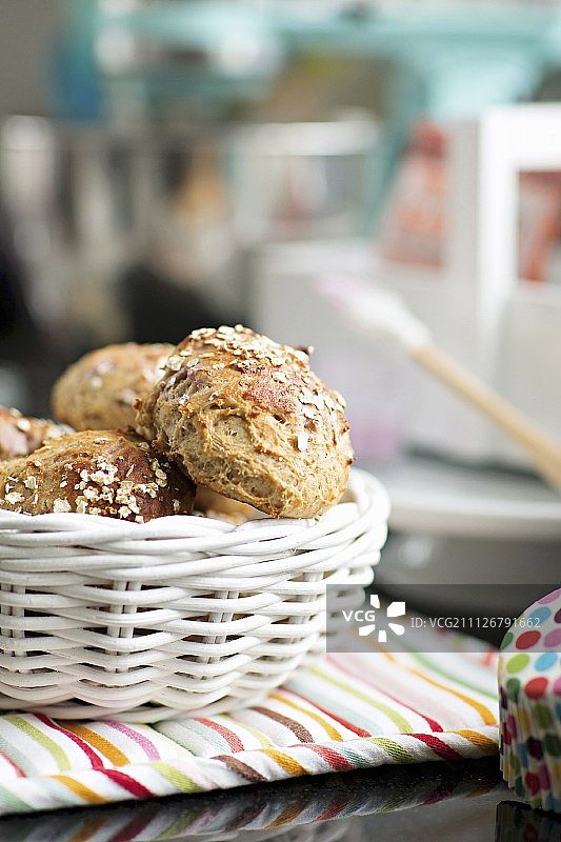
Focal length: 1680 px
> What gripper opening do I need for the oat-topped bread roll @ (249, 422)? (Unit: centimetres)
8.8
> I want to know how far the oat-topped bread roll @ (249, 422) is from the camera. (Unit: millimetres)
684
